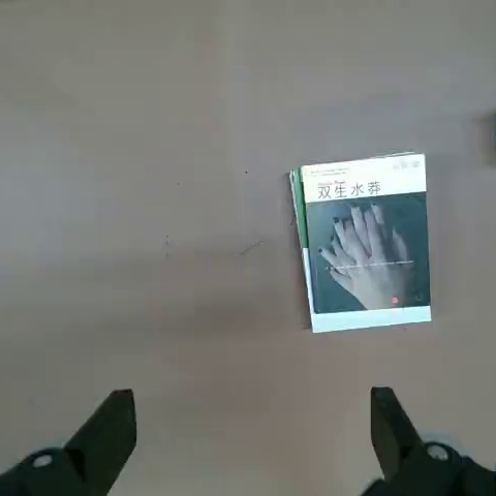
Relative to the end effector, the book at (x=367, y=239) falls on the right.
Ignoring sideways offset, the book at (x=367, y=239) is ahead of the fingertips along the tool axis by 16.0 in.
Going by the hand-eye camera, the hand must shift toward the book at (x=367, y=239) up.
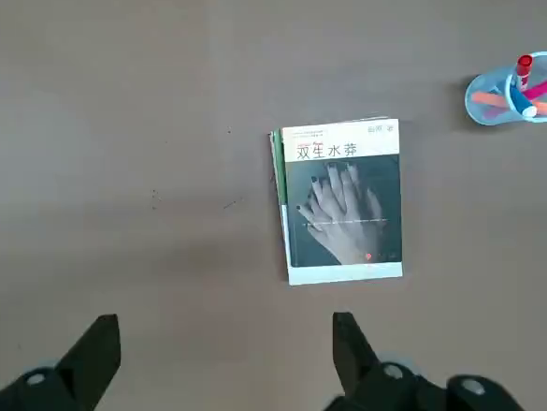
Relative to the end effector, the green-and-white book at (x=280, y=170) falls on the right.
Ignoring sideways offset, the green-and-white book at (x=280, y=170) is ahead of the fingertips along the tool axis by 15.7 in.
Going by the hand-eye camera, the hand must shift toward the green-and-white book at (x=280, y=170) up.
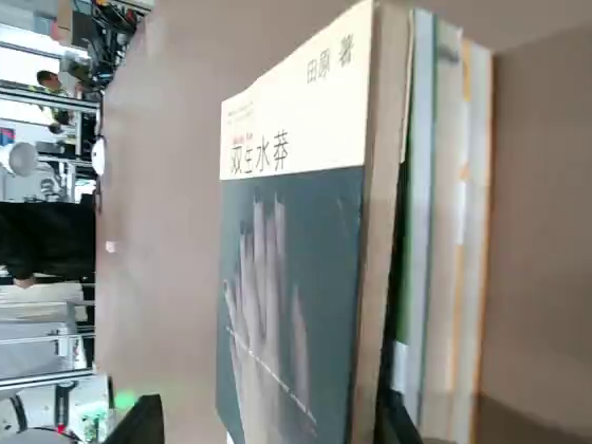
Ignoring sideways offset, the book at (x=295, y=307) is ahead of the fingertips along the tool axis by 0.9 in.
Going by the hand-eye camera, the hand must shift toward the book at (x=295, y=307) up.
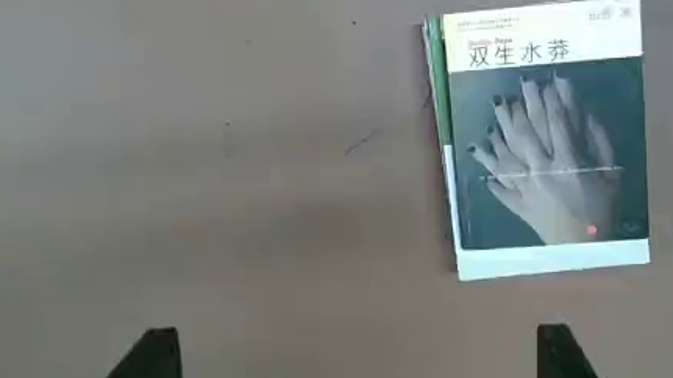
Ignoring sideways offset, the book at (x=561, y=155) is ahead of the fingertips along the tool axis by 14.6 in.
